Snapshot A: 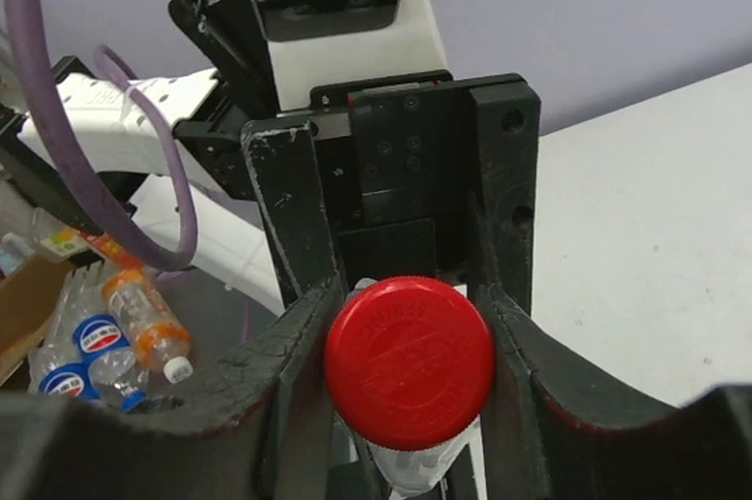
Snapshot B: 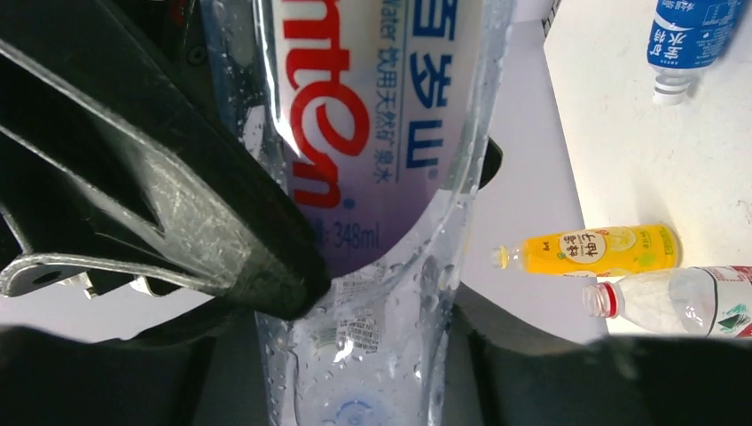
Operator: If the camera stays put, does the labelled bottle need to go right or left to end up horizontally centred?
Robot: Left.
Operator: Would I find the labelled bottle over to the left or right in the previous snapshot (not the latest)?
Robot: Left.
